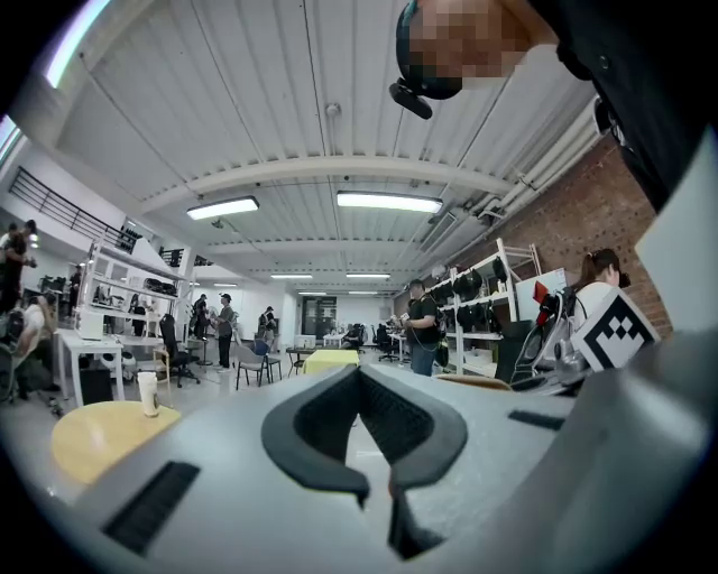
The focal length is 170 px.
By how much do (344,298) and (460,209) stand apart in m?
4.35

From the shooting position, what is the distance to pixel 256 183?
6.120ft

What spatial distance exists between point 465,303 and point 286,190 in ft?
9.73

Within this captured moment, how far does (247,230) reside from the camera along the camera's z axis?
2.96m

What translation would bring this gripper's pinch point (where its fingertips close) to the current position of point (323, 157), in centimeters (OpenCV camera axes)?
(-38.8, -144.3, 146.6)

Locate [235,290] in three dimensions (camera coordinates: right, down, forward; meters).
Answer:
(-4.184, 0.225, 4.998)

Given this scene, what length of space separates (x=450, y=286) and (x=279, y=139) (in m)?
2.98

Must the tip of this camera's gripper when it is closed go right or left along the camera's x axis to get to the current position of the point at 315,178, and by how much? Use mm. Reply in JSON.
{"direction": "left", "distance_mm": 552}

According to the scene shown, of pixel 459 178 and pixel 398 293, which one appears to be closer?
pixel 459 178

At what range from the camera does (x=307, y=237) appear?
11.244 ft

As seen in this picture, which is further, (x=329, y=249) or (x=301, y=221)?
(x=329, y=249)

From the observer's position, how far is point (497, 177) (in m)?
1.67

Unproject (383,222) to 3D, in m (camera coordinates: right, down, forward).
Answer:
(0.449, -1.131, 2.964)

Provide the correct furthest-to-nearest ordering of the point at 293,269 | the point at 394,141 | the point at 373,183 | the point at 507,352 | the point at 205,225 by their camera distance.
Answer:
1. the point at 293,269
2. the point at 205,225
3. the point at 373,183
4. the point at 394,141
5. the point at 507,352

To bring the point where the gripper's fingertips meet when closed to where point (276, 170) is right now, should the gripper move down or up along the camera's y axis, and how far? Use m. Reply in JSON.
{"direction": "up", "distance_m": 1.286}

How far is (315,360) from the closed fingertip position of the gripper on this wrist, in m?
1.90

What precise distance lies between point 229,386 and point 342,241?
3.58 meters

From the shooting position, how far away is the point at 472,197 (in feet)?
6.98

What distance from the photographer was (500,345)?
1.34 metres

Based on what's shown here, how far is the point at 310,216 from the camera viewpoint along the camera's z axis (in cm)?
274.2

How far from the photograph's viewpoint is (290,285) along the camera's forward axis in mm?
5486

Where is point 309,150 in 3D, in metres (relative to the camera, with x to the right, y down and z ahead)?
(-0.532, -1.444, 1.507)

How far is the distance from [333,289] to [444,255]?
3.33m

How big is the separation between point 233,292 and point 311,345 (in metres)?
3.71

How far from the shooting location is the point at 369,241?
11.760 ft

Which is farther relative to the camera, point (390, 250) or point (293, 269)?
point (293, 269)

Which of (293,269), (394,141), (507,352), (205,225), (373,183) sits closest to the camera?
(507,352)
